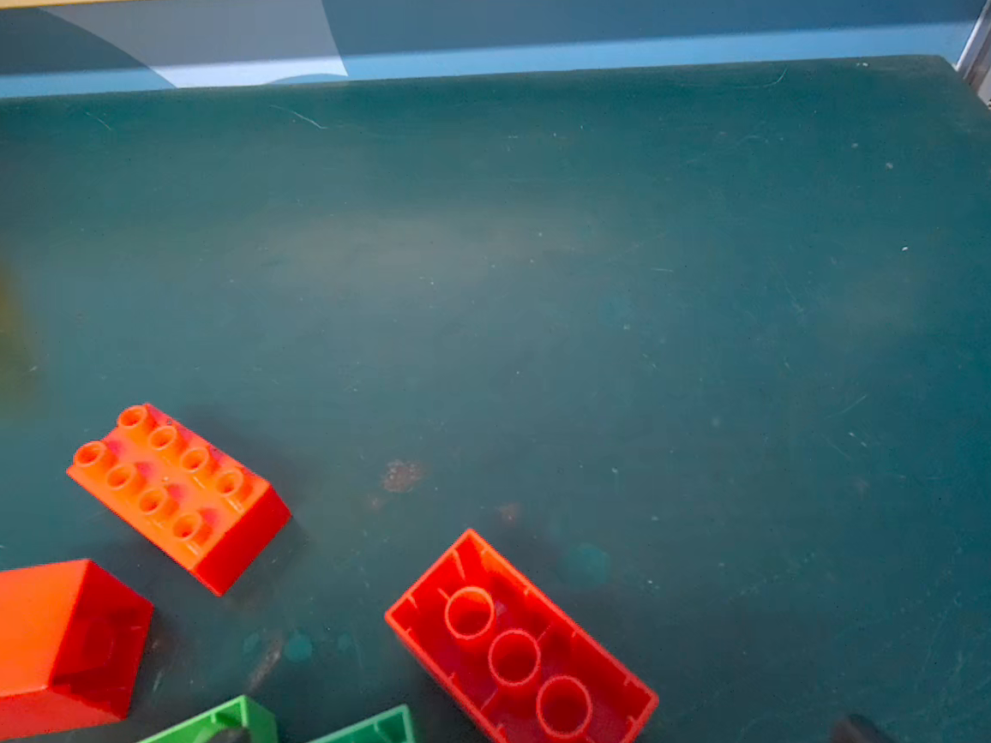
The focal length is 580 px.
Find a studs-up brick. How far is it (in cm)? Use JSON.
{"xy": [198, 504], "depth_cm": 17.7}
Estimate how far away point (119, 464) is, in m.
0.185
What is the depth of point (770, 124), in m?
0.317
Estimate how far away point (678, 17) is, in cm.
33.8
